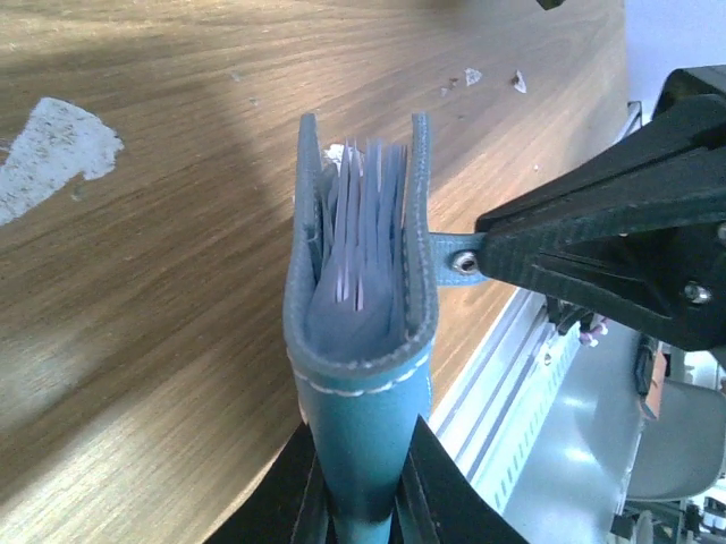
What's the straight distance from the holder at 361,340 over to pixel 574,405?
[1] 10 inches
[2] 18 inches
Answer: [2]
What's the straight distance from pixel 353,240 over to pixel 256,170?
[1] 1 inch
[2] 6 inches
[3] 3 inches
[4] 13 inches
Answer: [3]
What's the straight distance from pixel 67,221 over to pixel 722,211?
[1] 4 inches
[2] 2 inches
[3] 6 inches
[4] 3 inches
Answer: [3]
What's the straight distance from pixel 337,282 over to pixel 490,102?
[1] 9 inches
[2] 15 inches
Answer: [1]
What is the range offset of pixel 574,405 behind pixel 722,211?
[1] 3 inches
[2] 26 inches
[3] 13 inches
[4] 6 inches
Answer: [3]
